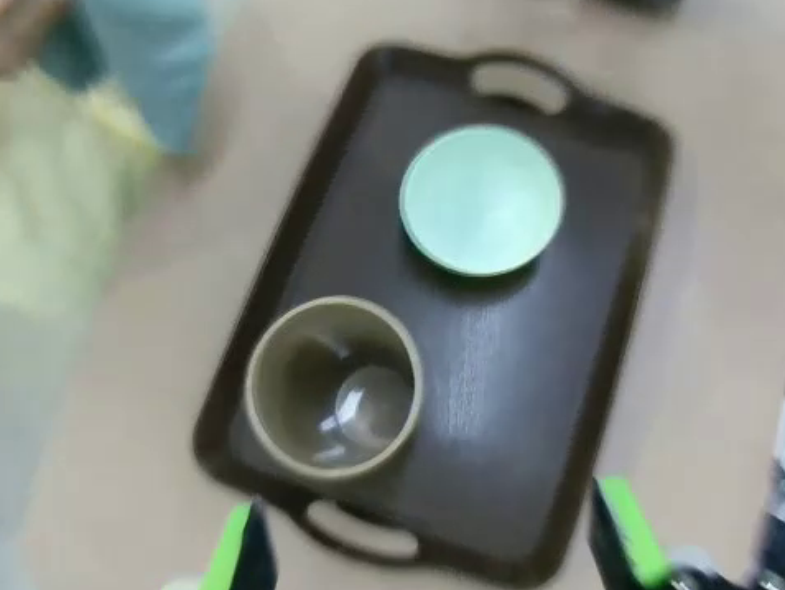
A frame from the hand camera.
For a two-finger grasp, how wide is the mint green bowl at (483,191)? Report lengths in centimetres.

12 centimetres, roughly.

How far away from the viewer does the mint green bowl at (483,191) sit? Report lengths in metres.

About 0.44 metres from the camera.

